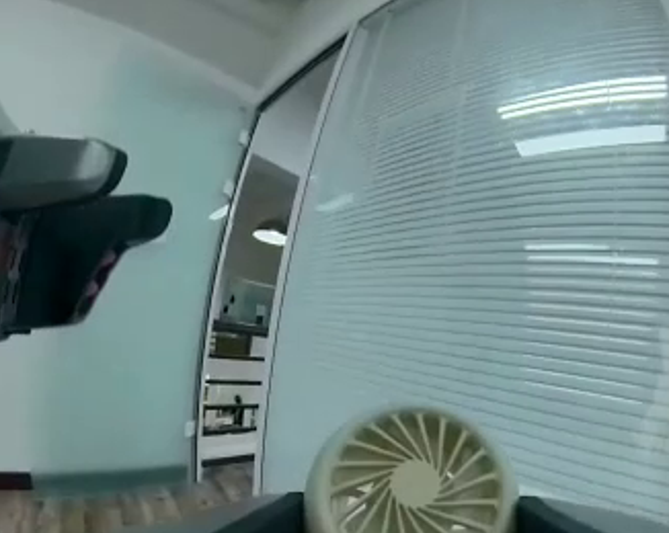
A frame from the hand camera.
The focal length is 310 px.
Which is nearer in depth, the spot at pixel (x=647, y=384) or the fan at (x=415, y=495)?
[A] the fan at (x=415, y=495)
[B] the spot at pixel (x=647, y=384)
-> A
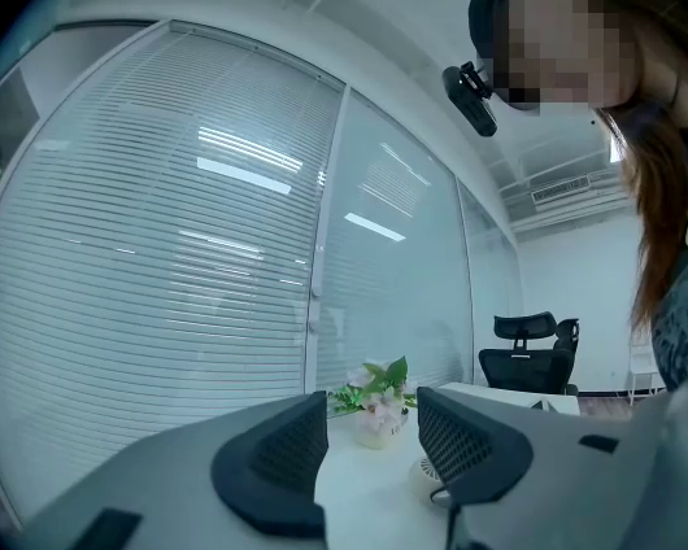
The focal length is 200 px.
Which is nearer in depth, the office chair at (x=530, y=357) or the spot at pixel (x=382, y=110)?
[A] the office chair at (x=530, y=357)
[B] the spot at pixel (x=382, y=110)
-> A
